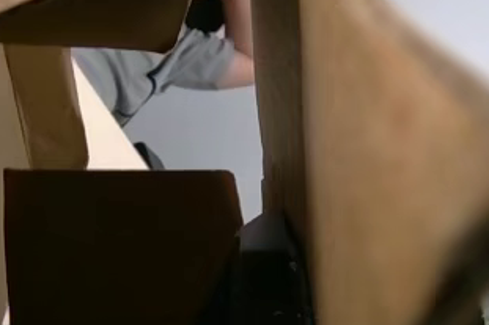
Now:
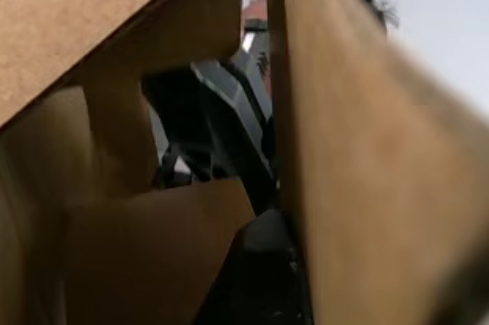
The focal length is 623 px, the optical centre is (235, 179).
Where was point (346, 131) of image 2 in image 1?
moved
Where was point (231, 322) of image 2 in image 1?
on the gripper
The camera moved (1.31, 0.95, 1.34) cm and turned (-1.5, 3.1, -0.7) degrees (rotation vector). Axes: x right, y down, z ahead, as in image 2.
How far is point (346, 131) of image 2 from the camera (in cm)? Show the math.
Same point in image 1: it moved, so can't triangulate
Estimated depth ~ 6.8 cm
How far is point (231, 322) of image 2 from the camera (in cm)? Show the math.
Same point in image 1: it moves with the camera, so can't triangulate
Estimated depth ~ 6.7 cm
